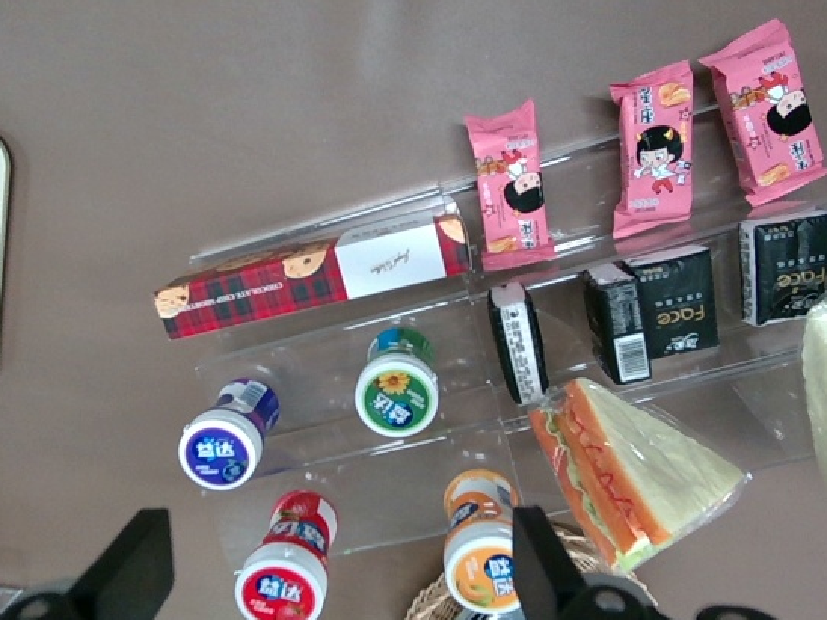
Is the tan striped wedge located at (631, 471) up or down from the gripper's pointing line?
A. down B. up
A.

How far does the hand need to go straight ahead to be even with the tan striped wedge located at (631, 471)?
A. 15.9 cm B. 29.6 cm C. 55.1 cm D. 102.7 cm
A.

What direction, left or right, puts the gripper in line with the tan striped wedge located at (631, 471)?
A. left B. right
B.

